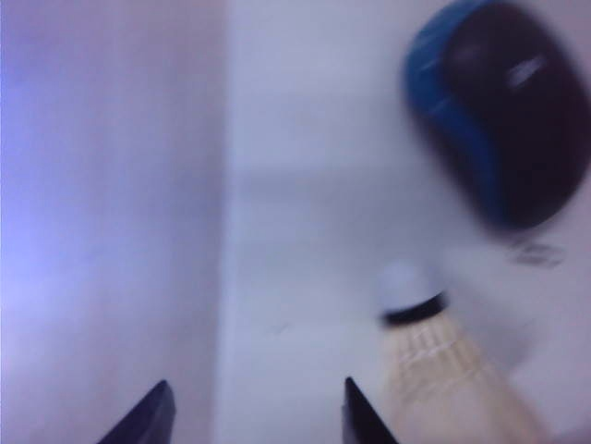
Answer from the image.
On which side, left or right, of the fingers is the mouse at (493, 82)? right
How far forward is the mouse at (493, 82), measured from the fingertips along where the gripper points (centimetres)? 9.0
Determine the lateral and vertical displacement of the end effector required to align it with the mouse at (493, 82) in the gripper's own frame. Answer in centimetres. 7.4 right; 4.6 up
